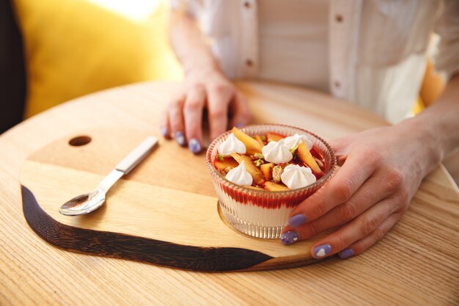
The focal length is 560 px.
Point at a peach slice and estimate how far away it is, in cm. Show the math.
Pixel: (250, 168)
Endpoints: (235, 153), (263, 182)
Span in pixels = √((263 - 235)² + (182 - 153)²) = 40 px
Physical span ≈ 3.3 cm
Distance from the camera = focal length · physical span / span in pixels = 560 · 3.3 / 40 = 46.2 cm
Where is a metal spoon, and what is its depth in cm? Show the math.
Pixel: (108, 181)
Endpoints: (66, 215), (157, 138)
Span in pixels = √((157 - 66)² + (215 - 138)²) = 119 px
Physical span ≈ 11.0 cm
Distance from the camera = focal length · physical span / span in pixels = 560 · 11.0 / 119 = 51.8 cm
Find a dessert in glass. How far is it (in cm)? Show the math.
Pixel: (266, 174)
Endpoints: (219, 200), (326, 143)
Span in pixels = √((326 - 219)² + (200 - 143)²) = 121 px
Physical span ≈ 10.1 cm
Distance from the camera = focal length · physical span / span in pixels = 560 · 10.1 / 121 = 46.7 cm
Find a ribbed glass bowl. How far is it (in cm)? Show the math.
Pixel: (263, 202)
Endpoints: (225, 218), (323, 140)
Span in pixels = √((323 - 225)² + (218 - 140)²) = 125 px
Physical span ≈ 10.2 cm
Distance from the camera = focal length · physical span / span in pixels = 560 · 10.2 / 125 = 45.7 cm
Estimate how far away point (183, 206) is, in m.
0.50
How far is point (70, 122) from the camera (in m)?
0.65
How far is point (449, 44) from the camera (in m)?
0.65
